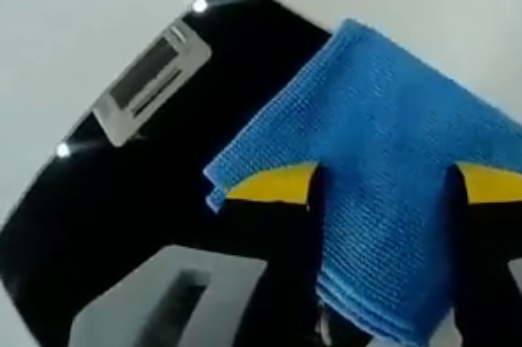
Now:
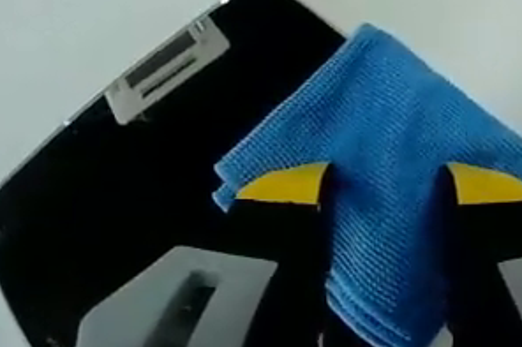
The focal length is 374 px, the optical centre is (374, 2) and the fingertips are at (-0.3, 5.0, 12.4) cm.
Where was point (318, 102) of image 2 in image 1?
[303, 102]
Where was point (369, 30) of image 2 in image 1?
[351, 26]
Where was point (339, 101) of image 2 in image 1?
[325, 99]
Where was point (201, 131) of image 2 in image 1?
[195, 143]
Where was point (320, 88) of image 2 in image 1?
[303, 88]
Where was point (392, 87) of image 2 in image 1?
[380, 83]
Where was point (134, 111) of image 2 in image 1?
[129, 132]
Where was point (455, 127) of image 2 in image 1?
[450, 120]
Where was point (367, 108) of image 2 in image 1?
[356, 105]
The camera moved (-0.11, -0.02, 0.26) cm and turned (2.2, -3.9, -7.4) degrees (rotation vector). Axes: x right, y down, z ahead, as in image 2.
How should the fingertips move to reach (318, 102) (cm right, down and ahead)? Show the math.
Same point in image 1: (303, 102)
Lens distortion: small
With the camera's turn undone = (303, 102) rotated by (-2.2, 3.9, 7.4) degrees = (315, 108)
Shift in y = 108 - 102 = 6 px, too small to triangulate
Depth by eye: about 12.7 cm
Right of the camera = (x - centre x) * depth / focal length = (318 - 374) * 12.7 / 374 = -1.9 cm
Down from the camera = (y - centre y) * depth / focal length = (102 - 2) * 12.7 / 374 = 3.4 cm
Offset = (right, down, depth) - fingertips = (-1.9, 3.4, 12.7) - (-0.3, 5.0, 12.4) = (-1.6, -1.6, 0.3) cm
Between the fingers? maybe
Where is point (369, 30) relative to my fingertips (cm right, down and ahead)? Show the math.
Same point in image 1: (351, 26)
Lens distortion: small
With the camera's turn undone = (351, 26) rotated by (-2.2, 3.9, 7.4) degrees = (373, 39)
Shift in y = 39 - 30 = 9 px, too small to triangulate
Depth by eye: about 15.4 cm
Right of the camera = (x - centre x) * depth / focal length = (369 - 374) * 15.4 / 374 = -0.2 cm
Down from the camera = (y - centre y) * depth / focal length = (30 - 2) * 15.4 / 374 = 1.2 cm
Offset = (right, down, depth) - fingertips = (-0.2, 1.2, 15.4) - (-0.3, 5.0, 12.4) = (0.1, -3.8, 3.0) cm
Between the fingers? no
